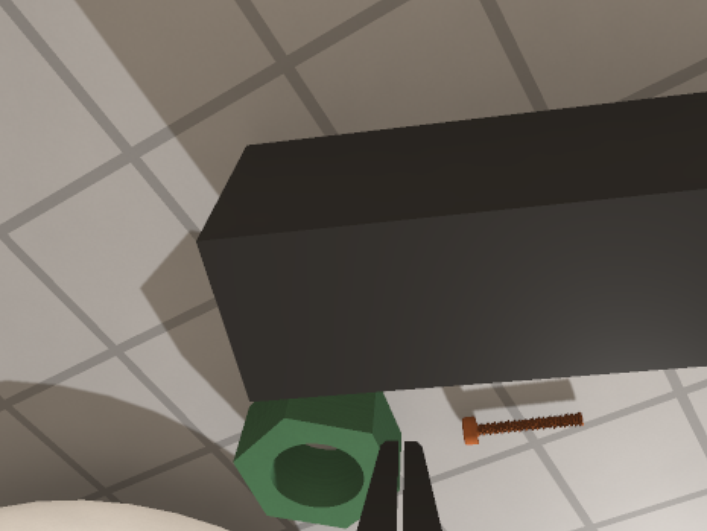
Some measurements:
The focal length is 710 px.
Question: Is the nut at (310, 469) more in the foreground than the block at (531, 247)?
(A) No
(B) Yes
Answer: A

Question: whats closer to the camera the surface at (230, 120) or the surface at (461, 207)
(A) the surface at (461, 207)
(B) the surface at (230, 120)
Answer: A

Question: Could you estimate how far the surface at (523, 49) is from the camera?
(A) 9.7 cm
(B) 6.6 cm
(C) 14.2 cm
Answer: C

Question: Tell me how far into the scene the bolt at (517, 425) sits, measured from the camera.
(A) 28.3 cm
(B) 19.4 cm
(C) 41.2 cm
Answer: B

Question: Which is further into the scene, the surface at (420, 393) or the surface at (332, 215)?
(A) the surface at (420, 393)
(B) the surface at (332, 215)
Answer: A

